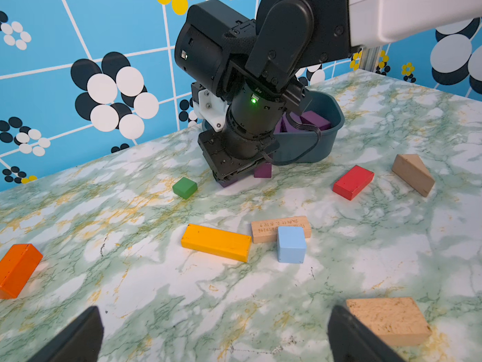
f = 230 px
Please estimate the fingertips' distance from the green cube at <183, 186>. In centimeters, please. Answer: ~30.6 centimeters.
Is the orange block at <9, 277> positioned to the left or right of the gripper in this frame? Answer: Left.
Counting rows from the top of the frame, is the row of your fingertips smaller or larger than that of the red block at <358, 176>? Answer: Larger.
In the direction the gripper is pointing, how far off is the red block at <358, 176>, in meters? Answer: ~0.262 meters.
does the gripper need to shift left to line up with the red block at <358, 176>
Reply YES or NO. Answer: NO.
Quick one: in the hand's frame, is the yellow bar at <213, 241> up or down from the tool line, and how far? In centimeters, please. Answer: Down by 11.0 centimeters.
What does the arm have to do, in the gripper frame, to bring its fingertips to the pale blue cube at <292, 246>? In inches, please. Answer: Right by 3.8 inches, down by 3.7 inches and forward by 5.9 inches.
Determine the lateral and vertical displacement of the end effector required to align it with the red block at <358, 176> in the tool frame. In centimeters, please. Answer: Right by 22.8 centimeters and down by 6.1 centimeters.
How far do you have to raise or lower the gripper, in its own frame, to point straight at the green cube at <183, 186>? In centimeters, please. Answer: Down by 9.0 centimeters.
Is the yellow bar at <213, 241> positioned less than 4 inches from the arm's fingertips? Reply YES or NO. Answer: NO.
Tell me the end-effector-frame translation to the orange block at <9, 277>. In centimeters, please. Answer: Left by 25.3 centimeters, down by 14.0 centimeters and forward by 14.9 centimeters.
